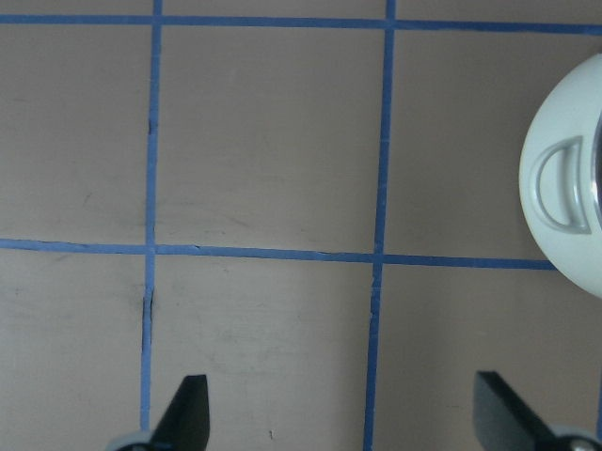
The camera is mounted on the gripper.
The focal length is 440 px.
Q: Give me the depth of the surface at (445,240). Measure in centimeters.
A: approx. 44.2cm
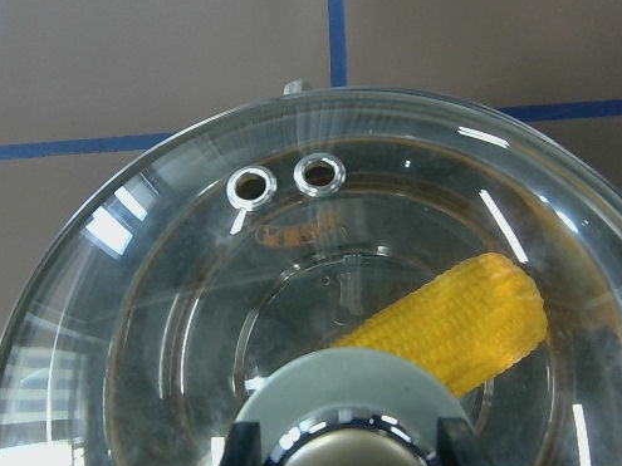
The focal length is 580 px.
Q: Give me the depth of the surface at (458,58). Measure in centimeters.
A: approx. 35.6cm
